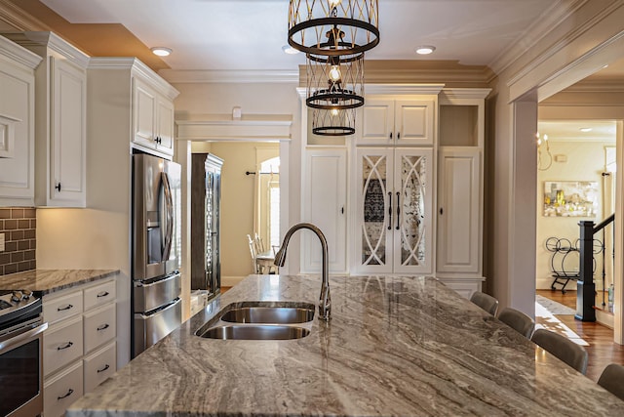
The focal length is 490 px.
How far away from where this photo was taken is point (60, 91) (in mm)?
3174

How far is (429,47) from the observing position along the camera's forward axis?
4.05 meters

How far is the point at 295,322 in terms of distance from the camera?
7.43 feet

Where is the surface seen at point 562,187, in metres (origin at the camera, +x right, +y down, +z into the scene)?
(4.41, -0.38, 8.55)

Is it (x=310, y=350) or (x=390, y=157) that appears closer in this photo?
(x=310, y=350)

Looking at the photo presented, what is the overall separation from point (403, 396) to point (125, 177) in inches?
115

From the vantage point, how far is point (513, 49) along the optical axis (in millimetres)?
4004

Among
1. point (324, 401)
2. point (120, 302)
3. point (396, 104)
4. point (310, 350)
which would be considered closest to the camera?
point (324, 401)

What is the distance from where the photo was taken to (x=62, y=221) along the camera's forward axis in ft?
11.6

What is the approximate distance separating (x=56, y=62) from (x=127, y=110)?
567 mm

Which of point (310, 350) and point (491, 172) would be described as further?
point (491, 172)

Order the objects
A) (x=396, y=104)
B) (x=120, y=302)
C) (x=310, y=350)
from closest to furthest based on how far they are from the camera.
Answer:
(x=310, y=350) → (x=120, y=302) → (x=396, y=104)

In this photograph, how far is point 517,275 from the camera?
4.10 m

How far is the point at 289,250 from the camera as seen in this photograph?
4.78 meters

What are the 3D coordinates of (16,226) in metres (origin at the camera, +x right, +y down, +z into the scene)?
(-2.02, 0.12, 3.31)

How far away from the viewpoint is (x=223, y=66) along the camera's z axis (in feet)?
15.2

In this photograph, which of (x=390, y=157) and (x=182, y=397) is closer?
(x=182, y=397)

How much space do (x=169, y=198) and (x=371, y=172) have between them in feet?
5.83

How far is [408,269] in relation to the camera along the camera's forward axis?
4359 mm

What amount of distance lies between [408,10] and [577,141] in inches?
258

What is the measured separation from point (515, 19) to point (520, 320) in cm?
228

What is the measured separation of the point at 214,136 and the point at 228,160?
131 inches

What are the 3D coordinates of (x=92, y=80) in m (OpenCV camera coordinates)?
(-1.60, -0.93, 3.53)
